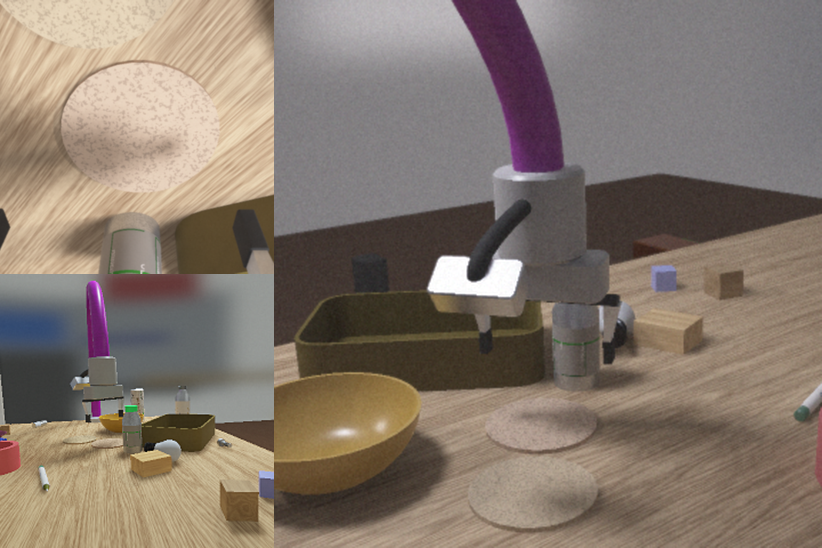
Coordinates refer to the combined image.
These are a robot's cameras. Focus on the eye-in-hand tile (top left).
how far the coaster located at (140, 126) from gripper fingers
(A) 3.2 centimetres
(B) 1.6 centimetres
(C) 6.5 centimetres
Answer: (C) 6.5 centimetres
